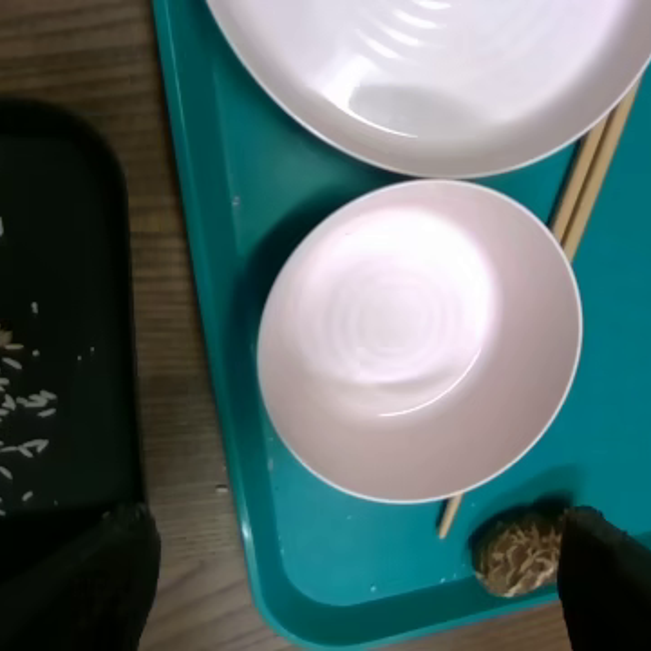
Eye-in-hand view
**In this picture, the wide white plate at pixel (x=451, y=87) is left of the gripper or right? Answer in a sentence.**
To bring the tool in line with the wide white plate at pixel (x=451, y=87), nudge it right.

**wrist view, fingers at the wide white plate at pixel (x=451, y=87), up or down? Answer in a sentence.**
In the camera picture, the jaws need to travel toward the wide white plate at pixel (x=451, y=87) by going up.

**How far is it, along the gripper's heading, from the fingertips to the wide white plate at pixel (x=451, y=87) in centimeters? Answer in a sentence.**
Ignoring sideways offset, the wide white plate at pixel (x=451, y=87) is ahead of the fingertips along the gripper's pointing direction by 17.3 centimetres.

